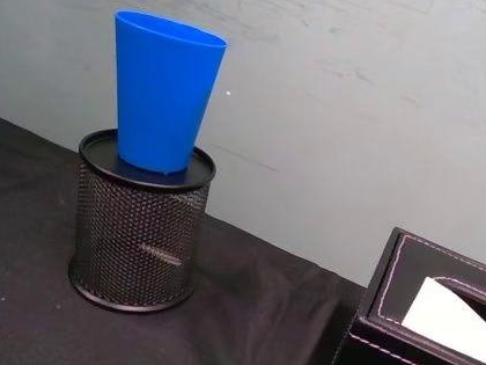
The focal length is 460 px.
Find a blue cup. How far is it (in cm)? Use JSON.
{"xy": [169, 60], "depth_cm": 24.1}
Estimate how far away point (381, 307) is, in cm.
22.7
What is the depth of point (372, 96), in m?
0.650
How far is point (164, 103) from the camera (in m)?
0.256
